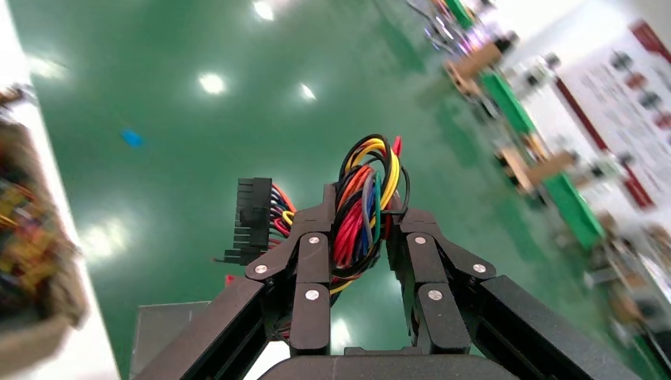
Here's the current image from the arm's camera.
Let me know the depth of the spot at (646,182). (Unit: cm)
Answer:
Roughly 876.2 cm.
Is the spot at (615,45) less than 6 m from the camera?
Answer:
No.
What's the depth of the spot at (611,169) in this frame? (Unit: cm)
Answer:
It's roughly 709.2 cm from the lens.
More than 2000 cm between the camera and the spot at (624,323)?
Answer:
No.
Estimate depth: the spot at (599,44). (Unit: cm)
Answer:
It's about 899.9 cm away.
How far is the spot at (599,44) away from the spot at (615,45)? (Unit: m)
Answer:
roughly 0.338 m
